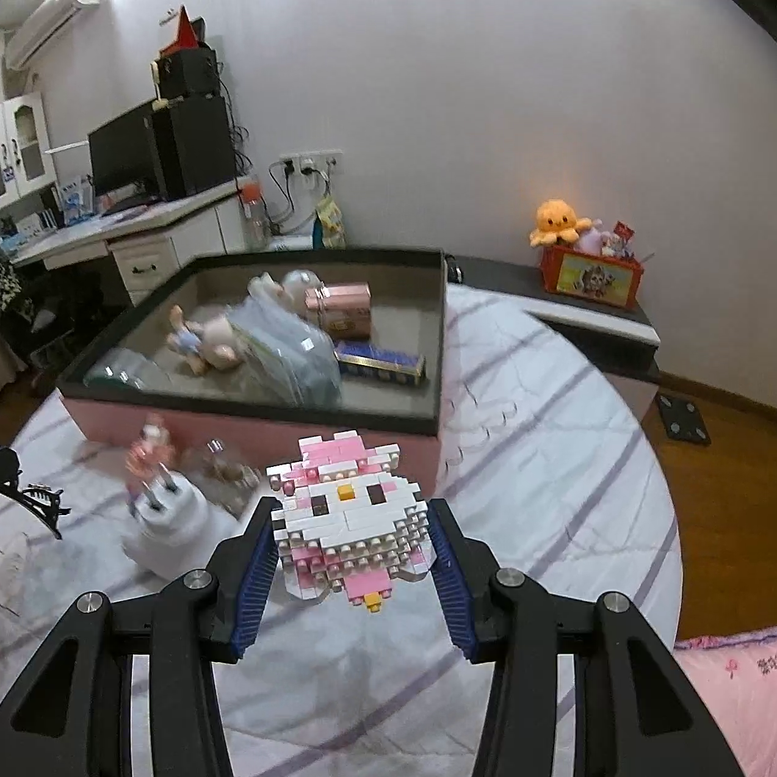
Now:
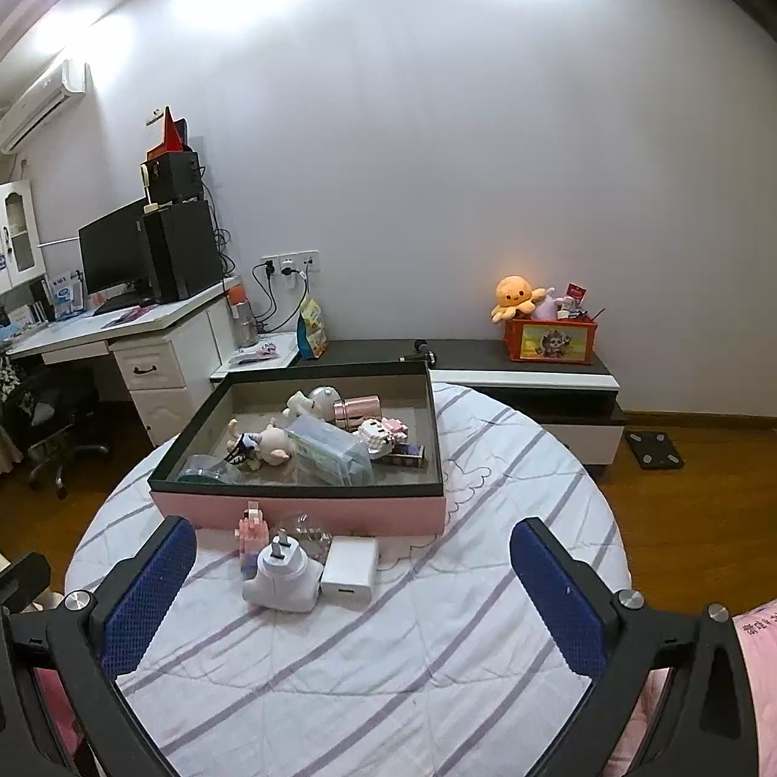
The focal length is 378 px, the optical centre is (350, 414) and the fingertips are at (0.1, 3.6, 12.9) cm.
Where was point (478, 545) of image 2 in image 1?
[487, 524]
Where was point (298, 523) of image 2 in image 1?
[211, 454]
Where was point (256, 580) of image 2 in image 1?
[137, 535]
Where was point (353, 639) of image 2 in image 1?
[261, 648]
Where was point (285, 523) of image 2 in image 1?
[193, 452]
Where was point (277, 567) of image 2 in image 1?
[152, 524]
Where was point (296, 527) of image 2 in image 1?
[205, 459]
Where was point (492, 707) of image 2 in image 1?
out of view
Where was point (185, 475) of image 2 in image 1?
[94, 375]
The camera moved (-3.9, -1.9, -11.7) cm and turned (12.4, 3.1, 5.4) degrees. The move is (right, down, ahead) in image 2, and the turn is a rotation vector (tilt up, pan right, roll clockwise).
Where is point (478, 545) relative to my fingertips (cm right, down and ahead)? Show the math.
Same point in image 1: (487, 524)
Lens distortion: too large to triangulate
Depth by eye: about 29.2 cm
Right of the camera: about 10.8 cm
Down from the camera: about 11.1 cm
From the fingertips = (right, down, depth) - fingertips = (10.8, 11.1, 29.2) - (0.1, 3.6, 12.9) = (10.7, 7.5, 16.3) cm
Between the fingers? no
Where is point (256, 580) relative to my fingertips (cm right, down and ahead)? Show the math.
Same point in image 1: (137, 535)
Lens distortion: too large to triangulate
Depth by eye: about 25.5 cm
Right of the camera: about -7.0 cm
Down from the camera: about 12.3 cm
From the fingertips = (right, down, depth) - fingertips = (-7.0, 12.3, 25.5) - (0.1, 3.6, 12.9) = (-7.1, 8.7, 12.6) cm
Between the fingers? no
